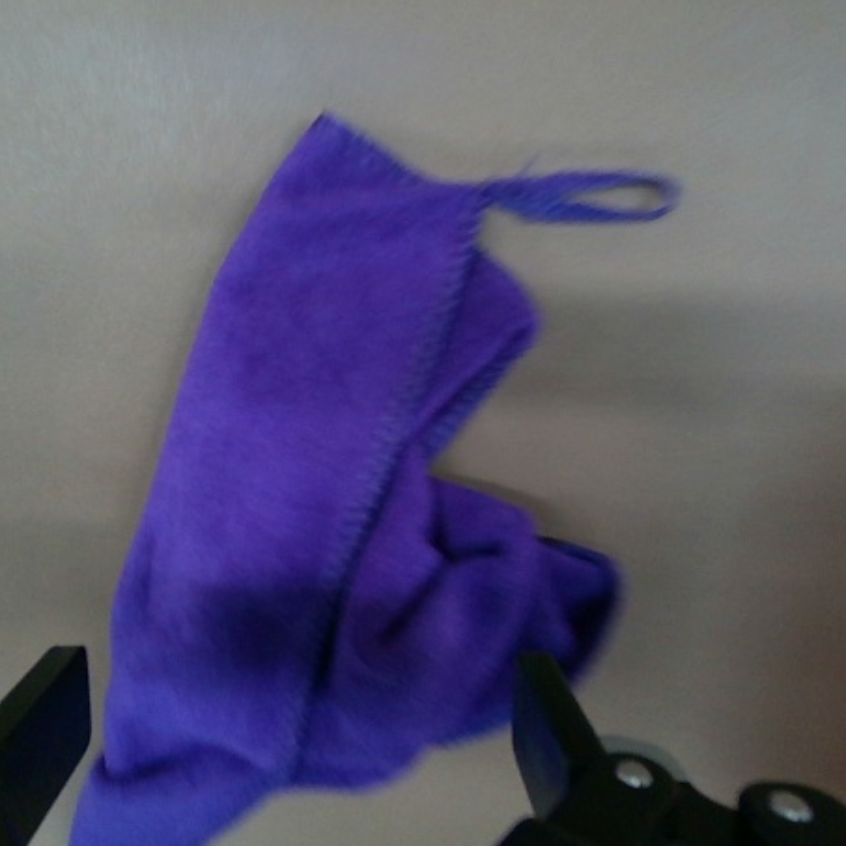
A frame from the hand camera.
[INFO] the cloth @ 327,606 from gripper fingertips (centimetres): 2
